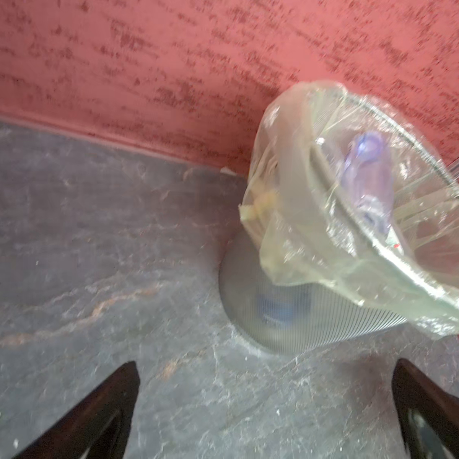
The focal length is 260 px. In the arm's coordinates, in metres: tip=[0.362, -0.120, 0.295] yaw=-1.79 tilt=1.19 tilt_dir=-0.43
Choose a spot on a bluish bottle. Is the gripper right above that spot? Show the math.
Bluish bottle: at (368, 170)
Going straight down, the gripper lands at: (146, 427)
Offset right in the image ≈ 0.160 m
Offset up in the image ≈ 0.226 m
Image right, in the arm's axes = (cos(yaw), sin(yaw)) = (cos(-1.79), sin(-1.79)) = (-0.217, -0.976)
Image up, in the arm's axes = (-sin(yaw), cos(yaw)) = (0.976, -0.217)
Move = offset right · image right + offset up · image up = 0.160 · (-0.217, -0.976) + 0.226 · (0.976, -0.217) = (0.186, -0.205) m
Goal = tip + move = (0.362, -0.120) + (0.186, -0.205) = (0.548, -0.325) m
Distance to move = √(0.186² + (-0.205)²) = 0.277 m
Lined up (within 0.02 m)? 0.277 ≥ 0.02, so no
